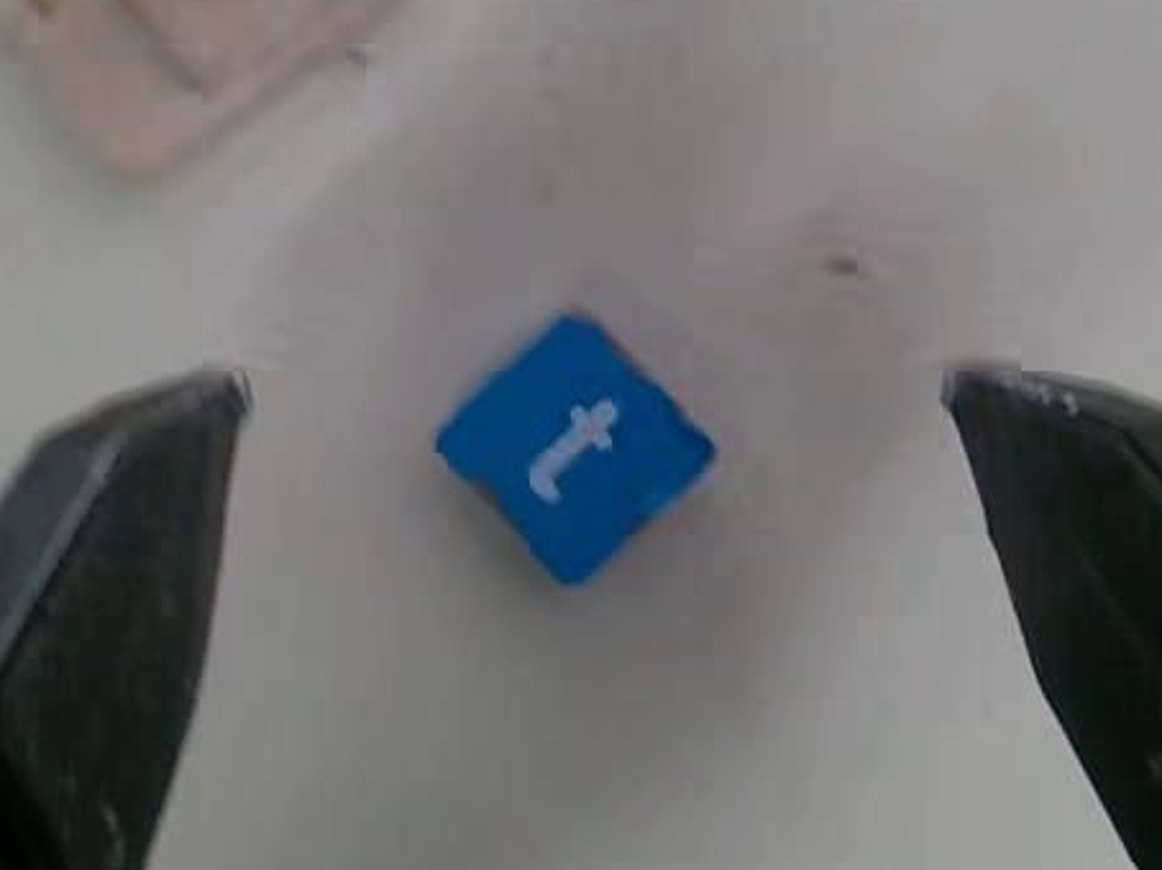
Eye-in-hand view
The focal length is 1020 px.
1. Looking at the blue block @ (572, 443), how wide is it in centimeters?
2.6 cm
